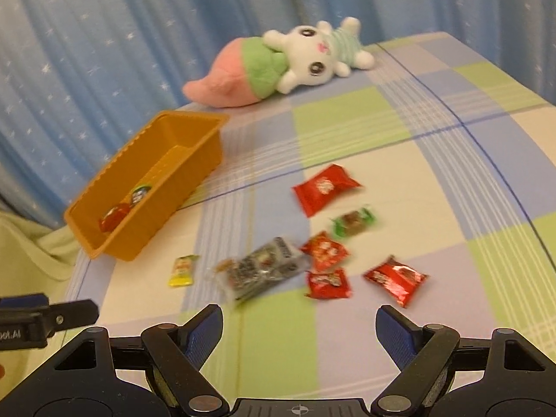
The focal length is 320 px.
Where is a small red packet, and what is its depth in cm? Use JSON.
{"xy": [328, 283], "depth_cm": 27.0}
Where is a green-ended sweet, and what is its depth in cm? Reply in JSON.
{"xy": [353, 222], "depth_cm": 30.7}
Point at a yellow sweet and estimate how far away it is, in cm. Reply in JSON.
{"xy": [183, 270], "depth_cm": 34.6}
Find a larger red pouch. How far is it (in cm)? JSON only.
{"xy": [324, 188], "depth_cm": 34.2}
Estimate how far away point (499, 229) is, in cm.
25.9
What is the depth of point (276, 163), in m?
0.435
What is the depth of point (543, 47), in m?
0.586
